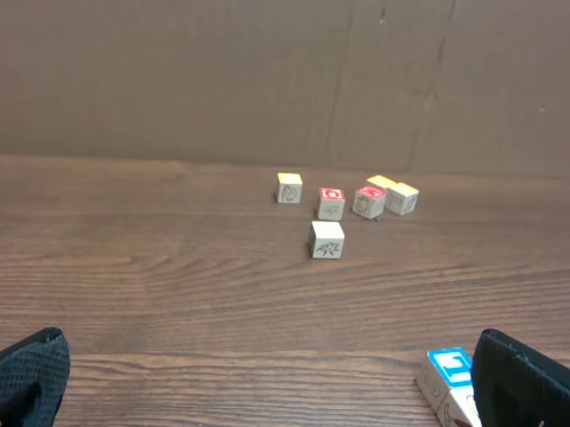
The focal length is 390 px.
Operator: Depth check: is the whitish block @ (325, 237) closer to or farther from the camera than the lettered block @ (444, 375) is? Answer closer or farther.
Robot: farther
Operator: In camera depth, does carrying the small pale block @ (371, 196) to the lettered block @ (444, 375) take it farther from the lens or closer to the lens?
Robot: closer
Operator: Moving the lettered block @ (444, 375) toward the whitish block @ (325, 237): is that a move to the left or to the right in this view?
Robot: left
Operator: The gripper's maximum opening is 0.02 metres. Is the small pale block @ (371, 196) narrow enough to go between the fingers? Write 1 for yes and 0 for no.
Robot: 0
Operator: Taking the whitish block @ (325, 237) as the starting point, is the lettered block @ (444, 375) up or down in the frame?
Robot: down
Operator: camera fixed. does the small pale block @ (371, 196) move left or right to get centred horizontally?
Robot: left
